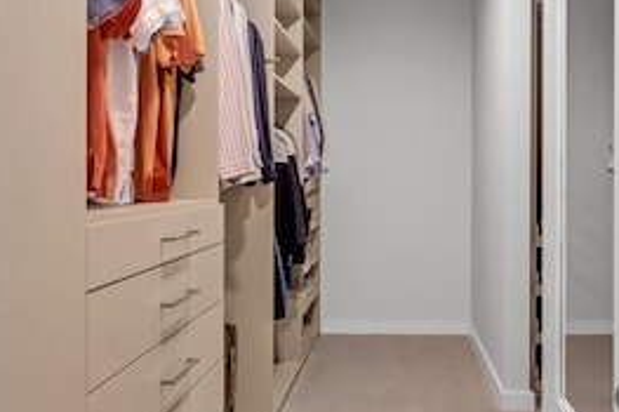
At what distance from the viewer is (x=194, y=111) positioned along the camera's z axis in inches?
88.0

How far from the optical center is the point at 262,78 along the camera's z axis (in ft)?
10.0

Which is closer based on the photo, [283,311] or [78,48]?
[78,48]

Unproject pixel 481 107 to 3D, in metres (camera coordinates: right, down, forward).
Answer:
(1.05, -0.60, 4.75)

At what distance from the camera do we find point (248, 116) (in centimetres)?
269

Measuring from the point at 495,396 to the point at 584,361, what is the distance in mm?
1796

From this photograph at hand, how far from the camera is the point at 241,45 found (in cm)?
273

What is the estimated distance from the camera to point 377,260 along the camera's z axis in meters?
5.54

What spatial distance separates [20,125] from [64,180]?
162 millimetres

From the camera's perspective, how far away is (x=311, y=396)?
156 inches

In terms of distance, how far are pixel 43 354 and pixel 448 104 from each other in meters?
4.56

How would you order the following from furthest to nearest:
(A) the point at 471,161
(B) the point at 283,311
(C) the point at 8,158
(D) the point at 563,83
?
(A) the point at 471,161, (B) the point at 283,311, (D) the point at 563,83, (C) the point at 8,158

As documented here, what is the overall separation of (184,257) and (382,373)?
9.03 feet

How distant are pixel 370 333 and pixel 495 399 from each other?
1745 millimetres

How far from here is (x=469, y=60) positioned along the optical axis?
5427 mm

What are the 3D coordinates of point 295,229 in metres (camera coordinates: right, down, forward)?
(-0.06, 0.11, 3.72)

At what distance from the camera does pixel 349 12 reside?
5.51 m

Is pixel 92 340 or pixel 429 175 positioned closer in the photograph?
pixel 92 340

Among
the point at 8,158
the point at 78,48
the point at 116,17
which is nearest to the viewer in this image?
the point at 8,158

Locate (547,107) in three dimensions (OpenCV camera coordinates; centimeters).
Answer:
(82, -34, 267)

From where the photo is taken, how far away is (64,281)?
1.26 meters

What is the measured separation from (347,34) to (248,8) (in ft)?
7.66

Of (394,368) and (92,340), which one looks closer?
(92,340)
